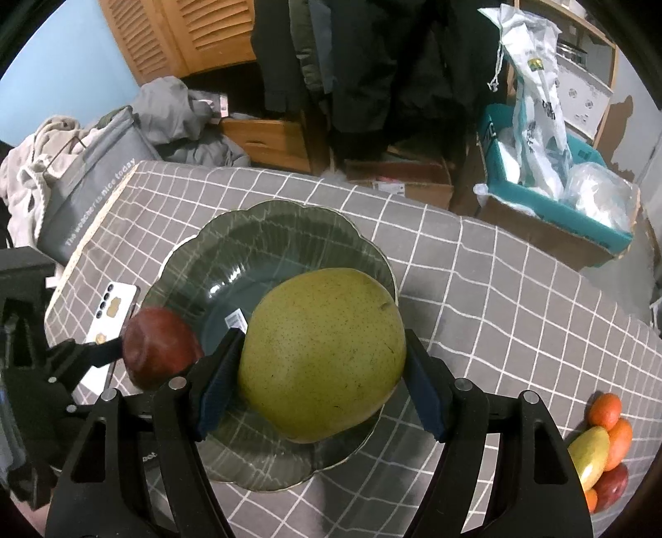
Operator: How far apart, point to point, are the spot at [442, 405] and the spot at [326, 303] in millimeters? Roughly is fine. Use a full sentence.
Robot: The spot at [442, 405] and the spot at [326, 303] are 54 millimeters apart.
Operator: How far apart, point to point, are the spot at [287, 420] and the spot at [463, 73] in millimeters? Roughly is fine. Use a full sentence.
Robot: The spot at [287, 420] and the spot at [463, 73] are 514 millimeters apart.
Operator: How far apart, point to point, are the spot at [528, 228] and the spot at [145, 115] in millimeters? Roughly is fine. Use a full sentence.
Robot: The spot at [528, 228] and the spot at [145, 115] are 921 millimeters apart.
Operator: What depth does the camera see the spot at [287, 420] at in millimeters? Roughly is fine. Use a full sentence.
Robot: From the look of it, the spot at [287, 420] is 81 millimeters from the camera.
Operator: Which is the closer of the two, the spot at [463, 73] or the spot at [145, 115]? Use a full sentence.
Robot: Between the spot at [463, 73] and the spot at [145, 115], the one closer to the camera is the spot at [463, 73].
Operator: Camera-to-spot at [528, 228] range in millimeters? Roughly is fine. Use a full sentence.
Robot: From the look of it, the spot at [528, 228] is 316 millimeters from the camera.
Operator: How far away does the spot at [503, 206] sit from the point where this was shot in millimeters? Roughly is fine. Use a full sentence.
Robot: The range from the camera to the spot at [503, 206] is 314 millimeters.
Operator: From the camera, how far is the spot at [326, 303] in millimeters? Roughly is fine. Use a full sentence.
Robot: Looking through the camera, the spot at [326, 303] is about 91 millimeters away.
